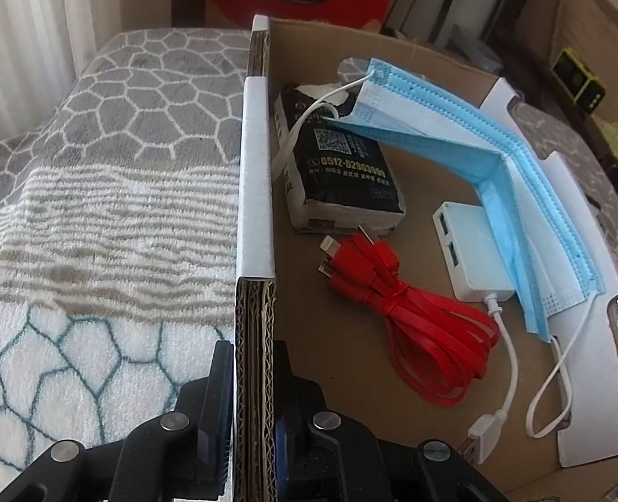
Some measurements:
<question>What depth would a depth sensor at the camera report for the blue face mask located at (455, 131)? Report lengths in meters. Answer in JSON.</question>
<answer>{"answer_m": 0.167}</answer>
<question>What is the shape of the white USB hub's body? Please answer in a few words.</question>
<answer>Rectangular with rounded corners</answer>
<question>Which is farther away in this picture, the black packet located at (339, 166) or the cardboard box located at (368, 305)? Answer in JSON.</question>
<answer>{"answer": "black packet"}</answer>
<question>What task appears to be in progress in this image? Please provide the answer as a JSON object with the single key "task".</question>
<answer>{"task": "gripping the side wall of an open cardboard box that contains several items"}</answer>
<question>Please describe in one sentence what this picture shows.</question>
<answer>A black gripper is positioned at the edge of an open cardboard box that holds a blue face mask, a bundled red cable, a white USB hub and a black packet, with patterned fabric beside it.</answer>
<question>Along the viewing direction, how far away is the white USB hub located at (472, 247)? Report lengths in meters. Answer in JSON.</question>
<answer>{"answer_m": 0.173}</answer>
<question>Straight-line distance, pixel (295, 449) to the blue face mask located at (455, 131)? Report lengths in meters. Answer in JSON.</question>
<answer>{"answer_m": 0.163}</answer>
